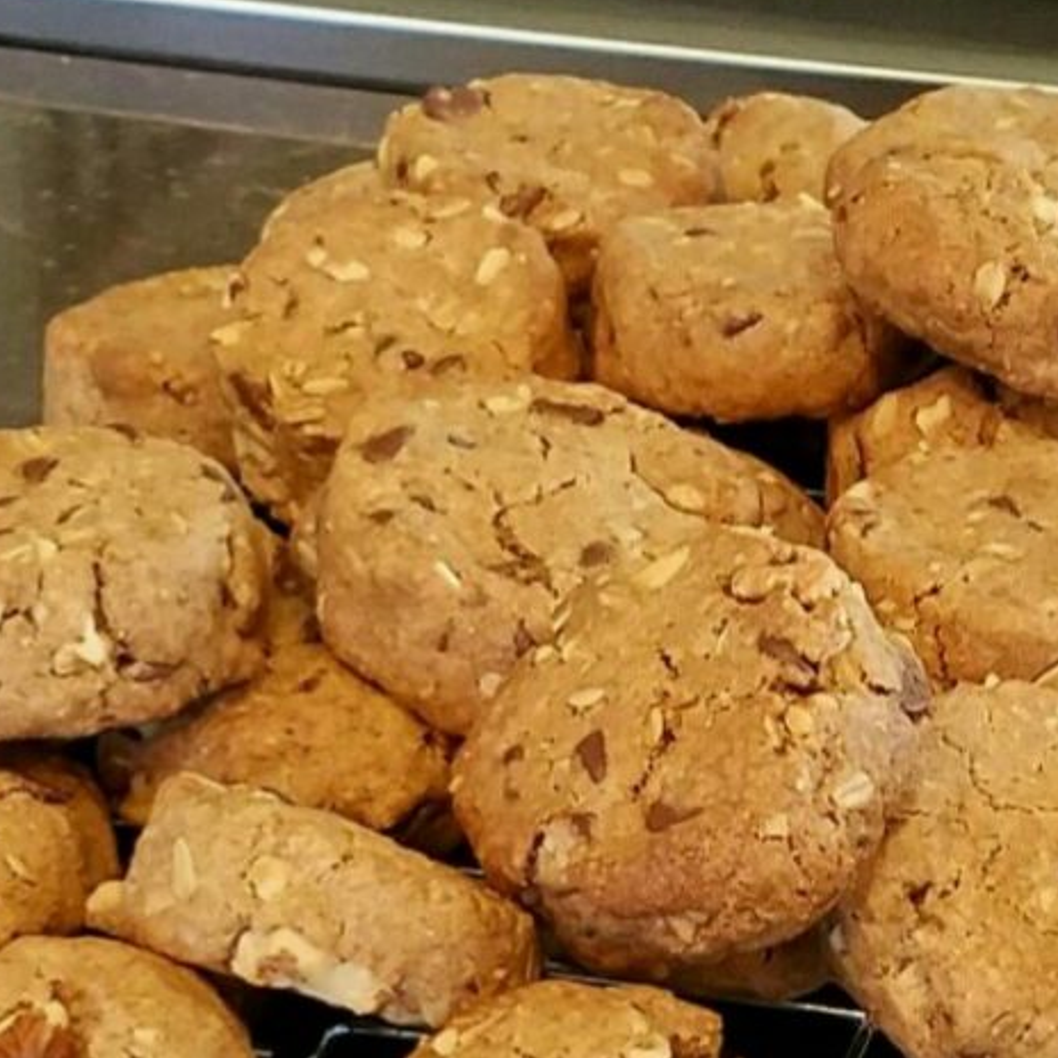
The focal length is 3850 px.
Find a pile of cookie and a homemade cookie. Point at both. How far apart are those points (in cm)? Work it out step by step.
Pile of cookie: at (819, 680), depth: about 49.2 cm
Homemade cookie: at (509, 527), depth: about 52.9 cm
Difference in the image plane: about 4.7 cm
Depth difference = 52.9 - 49.2 = 3.7 cm
Total distance = sqrt(difference in the image plane^2 + depth difference^2) = sqrt(4.7^2 + 3.7^2) = 6.0 cm
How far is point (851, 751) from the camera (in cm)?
48.9
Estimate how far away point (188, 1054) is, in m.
0.484
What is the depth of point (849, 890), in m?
0.496
